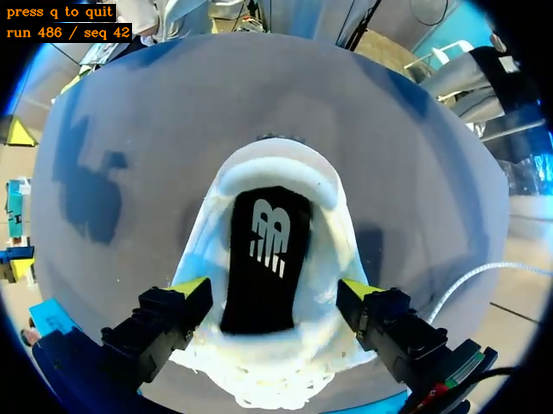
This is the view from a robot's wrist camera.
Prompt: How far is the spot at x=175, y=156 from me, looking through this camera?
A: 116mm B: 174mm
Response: B: 174mm

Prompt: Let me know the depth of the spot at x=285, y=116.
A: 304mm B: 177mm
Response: B: 177mm

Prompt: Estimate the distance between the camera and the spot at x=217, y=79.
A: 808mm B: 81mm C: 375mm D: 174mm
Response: D: 174mm

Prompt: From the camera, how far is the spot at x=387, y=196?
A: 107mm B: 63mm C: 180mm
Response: C: 180mm

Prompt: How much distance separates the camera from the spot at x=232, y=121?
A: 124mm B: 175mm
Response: B: 175mm

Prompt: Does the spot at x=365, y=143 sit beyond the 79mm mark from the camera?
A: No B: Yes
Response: B: Yes

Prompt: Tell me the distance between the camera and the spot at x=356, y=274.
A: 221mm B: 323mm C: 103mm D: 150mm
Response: C: 103mm

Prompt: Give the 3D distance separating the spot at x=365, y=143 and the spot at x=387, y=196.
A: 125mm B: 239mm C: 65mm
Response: C: 65mm

